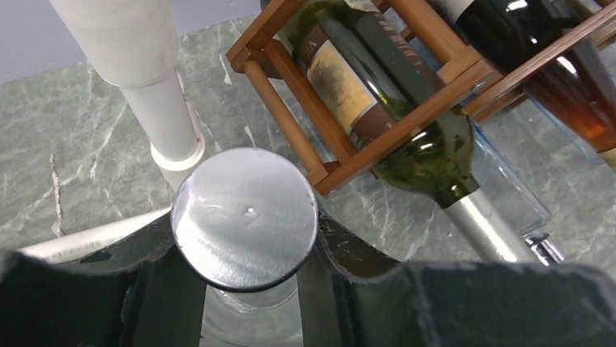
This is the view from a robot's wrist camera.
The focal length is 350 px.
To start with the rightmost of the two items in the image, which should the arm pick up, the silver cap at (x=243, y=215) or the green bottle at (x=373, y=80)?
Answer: The green bottle
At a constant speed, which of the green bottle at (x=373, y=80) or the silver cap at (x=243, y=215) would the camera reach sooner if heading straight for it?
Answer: The silver cap
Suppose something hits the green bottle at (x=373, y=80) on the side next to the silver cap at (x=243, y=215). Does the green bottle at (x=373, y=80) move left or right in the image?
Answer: Right
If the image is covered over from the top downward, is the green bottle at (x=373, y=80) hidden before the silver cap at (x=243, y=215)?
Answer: Yes
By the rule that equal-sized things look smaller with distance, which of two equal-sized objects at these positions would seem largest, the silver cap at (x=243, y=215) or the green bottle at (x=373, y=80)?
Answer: The silver cap
